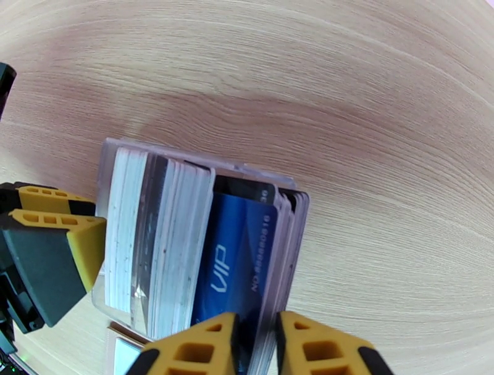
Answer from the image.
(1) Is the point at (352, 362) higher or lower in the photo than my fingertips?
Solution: lower
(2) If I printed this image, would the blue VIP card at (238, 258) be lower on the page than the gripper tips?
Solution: no
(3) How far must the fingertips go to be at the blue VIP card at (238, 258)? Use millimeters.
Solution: approximately 27 millimetres
